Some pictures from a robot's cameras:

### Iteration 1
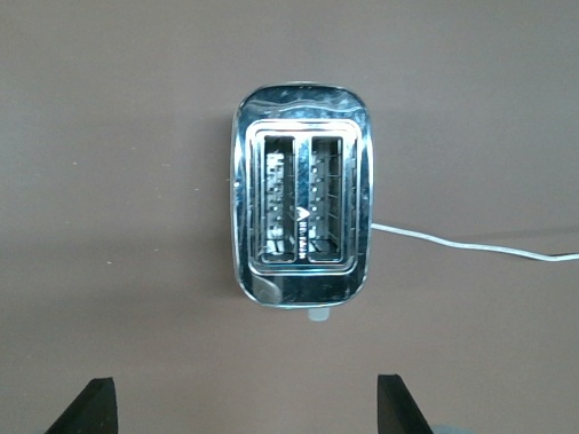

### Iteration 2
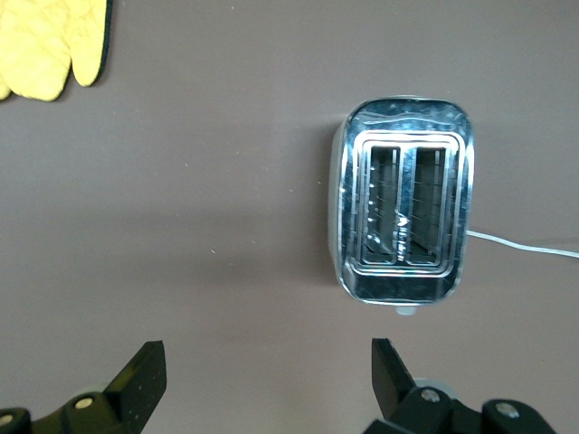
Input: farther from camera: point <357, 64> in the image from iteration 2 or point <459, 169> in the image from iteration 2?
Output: point <357, 64> in the image from iteration 2
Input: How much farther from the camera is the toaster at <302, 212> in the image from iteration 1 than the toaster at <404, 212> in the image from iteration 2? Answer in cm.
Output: 8.1 cm
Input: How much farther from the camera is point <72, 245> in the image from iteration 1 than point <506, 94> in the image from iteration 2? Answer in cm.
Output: 9.8 cm
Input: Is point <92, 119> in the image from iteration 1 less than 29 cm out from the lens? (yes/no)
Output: no
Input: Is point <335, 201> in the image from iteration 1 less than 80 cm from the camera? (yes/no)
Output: yes
